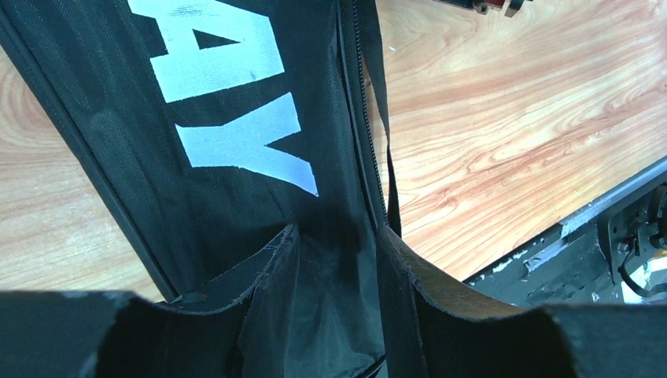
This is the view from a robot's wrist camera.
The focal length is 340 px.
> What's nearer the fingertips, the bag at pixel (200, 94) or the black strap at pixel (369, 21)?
The bag, it's closer.
